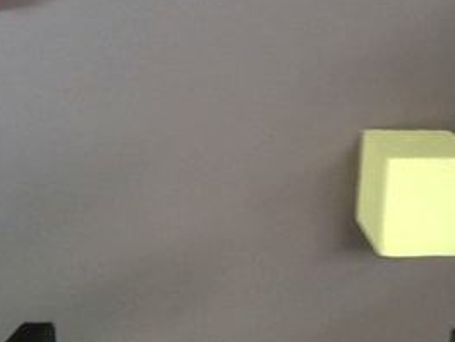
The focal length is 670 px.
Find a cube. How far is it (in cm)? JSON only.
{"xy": [421, 177], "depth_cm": 38.9}
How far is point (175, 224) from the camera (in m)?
0.43
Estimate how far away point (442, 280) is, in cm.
47.6
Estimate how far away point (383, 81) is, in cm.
43.0
